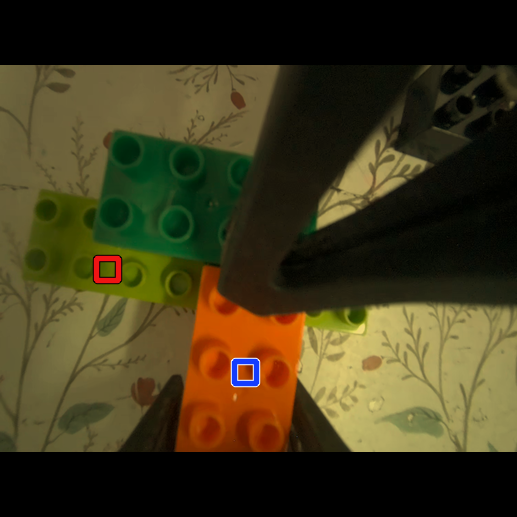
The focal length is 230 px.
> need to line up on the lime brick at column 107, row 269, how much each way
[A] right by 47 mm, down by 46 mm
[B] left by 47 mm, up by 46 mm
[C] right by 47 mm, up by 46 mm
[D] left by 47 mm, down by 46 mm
B
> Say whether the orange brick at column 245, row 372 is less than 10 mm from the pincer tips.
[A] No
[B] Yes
A
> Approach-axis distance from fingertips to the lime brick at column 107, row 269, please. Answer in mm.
11 mm.
